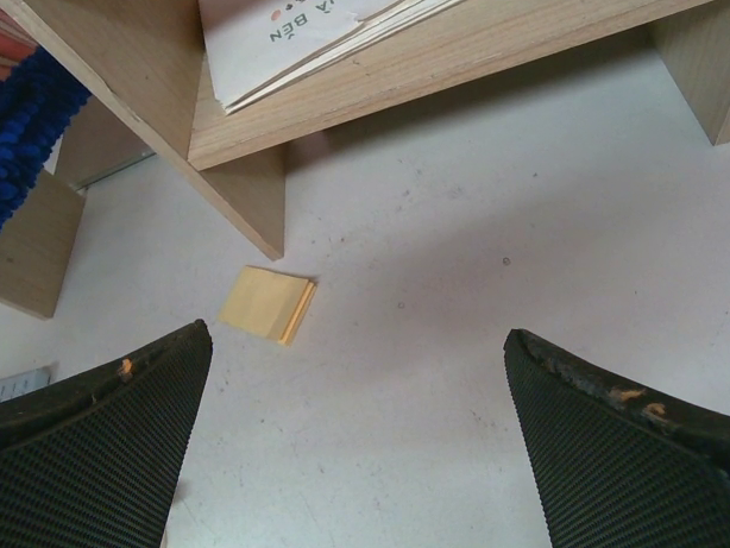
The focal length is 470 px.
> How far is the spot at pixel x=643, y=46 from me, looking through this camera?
Approximately 35.9 cm.
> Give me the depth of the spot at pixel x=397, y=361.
Approximately 31.1 cm.
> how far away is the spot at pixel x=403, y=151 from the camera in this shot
Approximately 39.4 cm.
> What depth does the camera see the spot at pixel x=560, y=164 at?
Approximately 33.7 cm.
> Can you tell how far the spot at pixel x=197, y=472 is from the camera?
Approximately 32.4 cm.
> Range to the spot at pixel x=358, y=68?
Approximately 26.8 cm.
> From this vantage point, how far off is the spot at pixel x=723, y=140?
Approximately 30.1 cm.
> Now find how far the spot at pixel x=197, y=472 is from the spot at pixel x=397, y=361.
Approximately 16.0 cm.
